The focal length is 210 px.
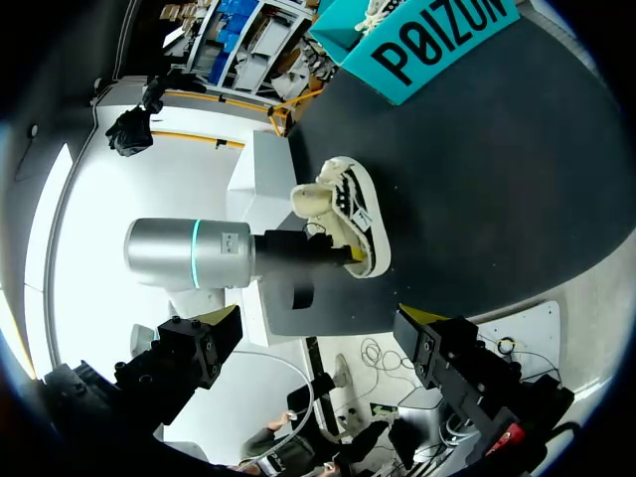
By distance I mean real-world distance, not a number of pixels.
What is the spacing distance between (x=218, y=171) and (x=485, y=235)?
2.16 m

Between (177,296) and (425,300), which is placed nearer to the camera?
(177,296)

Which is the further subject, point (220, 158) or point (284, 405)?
point (220, 158)

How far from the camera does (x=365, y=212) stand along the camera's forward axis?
0.36 metres

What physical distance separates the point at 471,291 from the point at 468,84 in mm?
331

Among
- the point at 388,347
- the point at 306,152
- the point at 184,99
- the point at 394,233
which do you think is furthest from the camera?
the point at 184,99

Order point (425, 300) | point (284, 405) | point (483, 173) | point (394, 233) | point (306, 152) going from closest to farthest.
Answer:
point (483, 173) < point (425, 300) < point (394, 233) < point (306, 152) < point (284, 405)

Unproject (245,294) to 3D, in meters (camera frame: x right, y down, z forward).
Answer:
(-0.563, 0.453, 1.509)

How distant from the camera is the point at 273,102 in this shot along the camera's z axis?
219.9 cm

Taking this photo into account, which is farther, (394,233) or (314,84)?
(314,84)

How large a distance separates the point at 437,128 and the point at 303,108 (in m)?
2.17

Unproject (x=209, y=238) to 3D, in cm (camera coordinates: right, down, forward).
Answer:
(-13.8, 0.4, 23.9)

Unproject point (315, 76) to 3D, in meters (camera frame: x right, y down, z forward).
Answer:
(-0.031, -1.420, 1.473)

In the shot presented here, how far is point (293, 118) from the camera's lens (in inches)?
88.81

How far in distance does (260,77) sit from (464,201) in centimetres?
240.4

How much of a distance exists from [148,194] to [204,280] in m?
1.82

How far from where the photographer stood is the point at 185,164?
1.68 metres

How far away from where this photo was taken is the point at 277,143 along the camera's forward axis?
675 mm

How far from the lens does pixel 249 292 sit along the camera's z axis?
56.42 inches

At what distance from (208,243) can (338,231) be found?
0.23 m

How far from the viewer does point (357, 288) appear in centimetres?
41.8

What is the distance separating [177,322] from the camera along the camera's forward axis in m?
0.07

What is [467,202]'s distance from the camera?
0.800 feet
